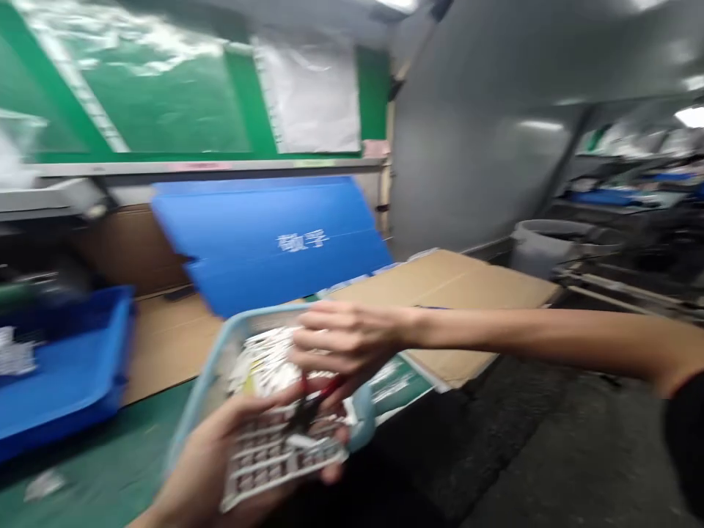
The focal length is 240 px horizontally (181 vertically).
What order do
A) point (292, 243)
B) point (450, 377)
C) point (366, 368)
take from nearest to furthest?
point (366, 368), point (450, 377), point (292, 243)

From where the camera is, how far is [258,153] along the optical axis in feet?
1.882

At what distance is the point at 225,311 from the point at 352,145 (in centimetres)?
65.9

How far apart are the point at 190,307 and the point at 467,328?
59.8cm

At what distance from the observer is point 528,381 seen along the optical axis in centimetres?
121.9

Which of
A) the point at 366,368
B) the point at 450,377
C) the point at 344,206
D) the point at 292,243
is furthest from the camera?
the point at 344,206

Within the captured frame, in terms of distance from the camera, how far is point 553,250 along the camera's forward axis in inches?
57.13

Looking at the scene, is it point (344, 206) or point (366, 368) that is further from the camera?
point (344, 206)

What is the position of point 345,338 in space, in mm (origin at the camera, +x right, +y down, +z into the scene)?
(-5, 88, 211)

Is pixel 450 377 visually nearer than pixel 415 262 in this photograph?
Yes

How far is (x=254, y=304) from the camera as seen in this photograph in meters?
0.572

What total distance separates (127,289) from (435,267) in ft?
2.520

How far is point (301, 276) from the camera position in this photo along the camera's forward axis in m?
0.611

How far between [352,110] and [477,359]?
0.816 meters

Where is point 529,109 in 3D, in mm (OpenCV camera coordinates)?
(1084, -1248, 1343)

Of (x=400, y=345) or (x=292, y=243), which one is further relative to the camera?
(x=292, y=243)

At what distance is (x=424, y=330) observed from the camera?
236 mm

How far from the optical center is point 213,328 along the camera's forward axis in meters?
0.533

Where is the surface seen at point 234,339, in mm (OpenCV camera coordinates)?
(-198, 171, 420)

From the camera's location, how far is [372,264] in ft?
2.298

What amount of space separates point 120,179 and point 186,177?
0.110 metres

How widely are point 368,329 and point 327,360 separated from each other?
48 millimetres

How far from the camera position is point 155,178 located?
0.514 meters
